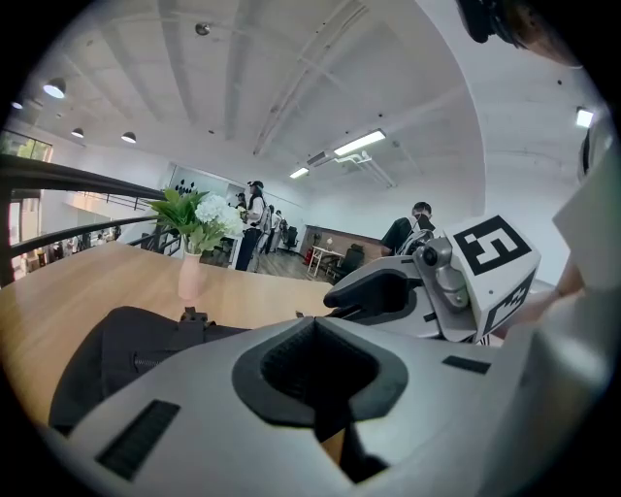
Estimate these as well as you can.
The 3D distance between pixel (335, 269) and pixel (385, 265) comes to 3.8 metres.
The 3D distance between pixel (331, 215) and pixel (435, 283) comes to 4.8 metres.
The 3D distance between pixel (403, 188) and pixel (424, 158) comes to 0.8 metres.
